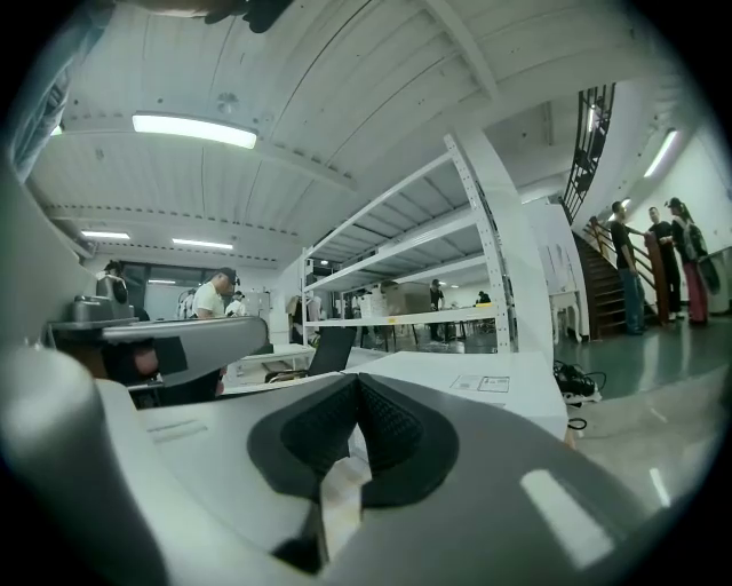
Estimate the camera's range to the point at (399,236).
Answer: 174.9 centimetres
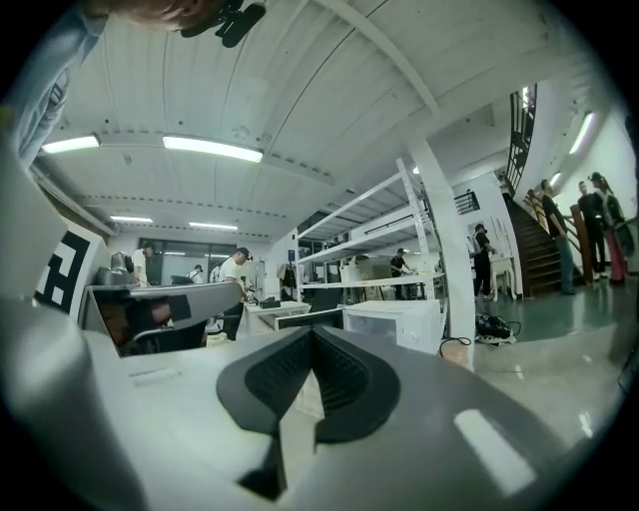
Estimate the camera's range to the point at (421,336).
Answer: 43.0 centimetres
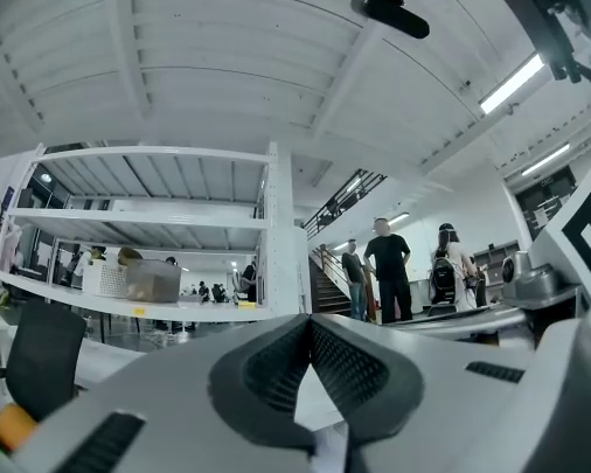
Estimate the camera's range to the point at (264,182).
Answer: 114.1 centimetres
